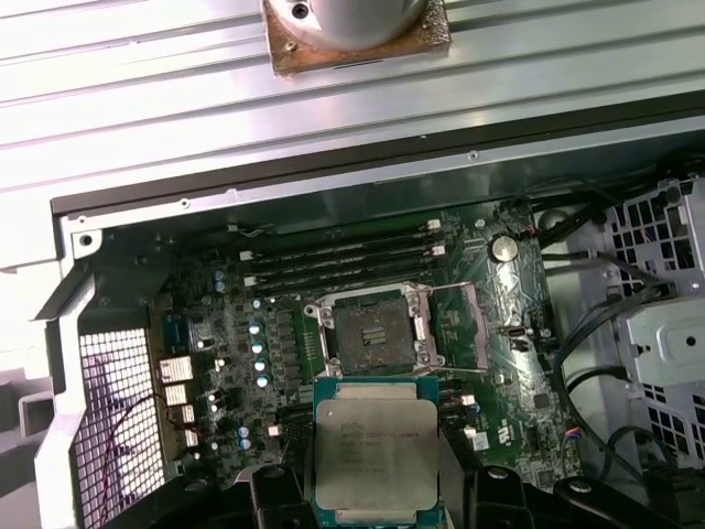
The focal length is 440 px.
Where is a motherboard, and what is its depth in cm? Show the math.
Pixel: (436, 292)
Edge pixels: (161, 380), (555, 343)
Size in pixels = √((555 − 161)² + (380 − 343)²) = 396 px
Physical size ≈ 30.1 cm
Depth = focal length × physical size / size in pixels = 440 × 30.1 / 396 = 33.4 cm
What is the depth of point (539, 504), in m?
0.101
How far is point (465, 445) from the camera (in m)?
0.136
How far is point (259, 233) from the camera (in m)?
0.343
